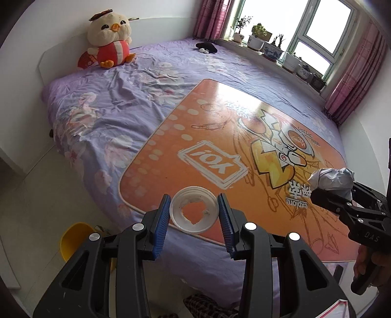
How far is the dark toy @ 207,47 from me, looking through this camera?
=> Roughly 123.2 cm
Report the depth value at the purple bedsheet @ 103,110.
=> Roughly 54.9 cm
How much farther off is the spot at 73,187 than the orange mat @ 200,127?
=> Roughly 54.1 cm
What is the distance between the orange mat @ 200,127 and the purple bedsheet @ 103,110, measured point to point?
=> Roughly 54.3 cm
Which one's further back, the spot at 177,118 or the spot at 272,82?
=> The spot at 272,82
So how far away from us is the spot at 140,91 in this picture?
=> Roughly 69.8 cm
